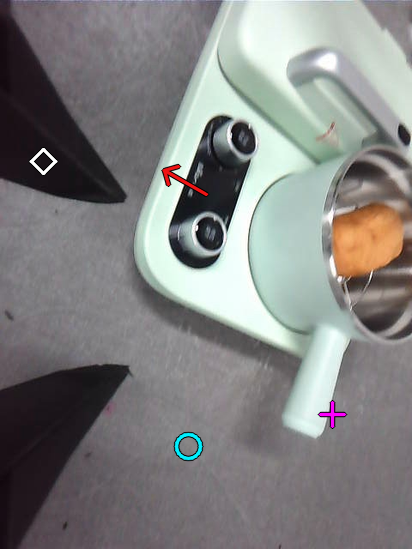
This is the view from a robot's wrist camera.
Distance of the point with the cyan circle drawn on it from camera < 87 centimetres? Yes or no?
yes
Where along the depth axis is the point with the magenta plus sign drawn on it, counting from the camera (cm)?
47.9
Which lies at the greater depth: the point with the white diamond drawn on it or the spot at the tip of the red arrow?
spot at the tip of the red arrow
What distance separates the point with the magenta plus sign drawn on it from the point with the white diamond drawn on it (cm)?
47.4
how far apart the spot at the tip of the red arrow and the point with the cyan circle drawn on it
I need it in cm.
24.8
